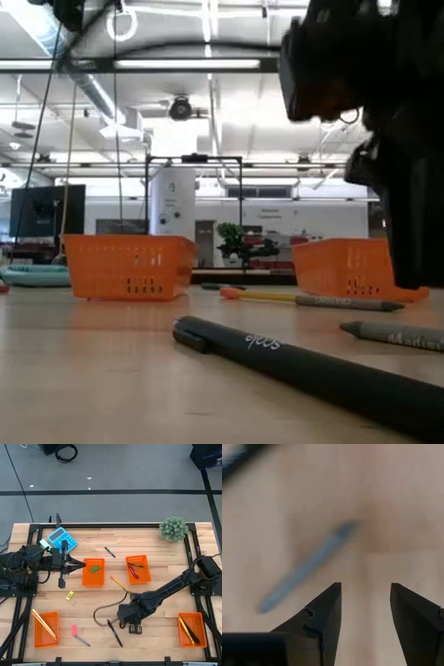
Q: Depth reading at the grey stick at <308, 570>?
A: 5.1 in or so.
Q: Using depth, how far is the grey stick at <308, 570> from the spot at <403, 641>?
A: About 2.8 in, straight-line.
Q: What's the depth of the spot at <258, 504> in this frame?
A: 5.2 in from the camera.
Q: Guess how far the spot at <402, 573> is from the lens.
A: About 4.9 in.
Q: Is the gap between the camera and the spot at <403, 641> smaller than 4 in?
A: yes
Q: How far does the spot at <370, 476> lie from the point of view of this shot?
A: I'd estimate 4.6 in.
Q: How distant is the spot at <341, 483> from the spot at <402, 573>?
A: Roughly 2.6 in in a straight line.
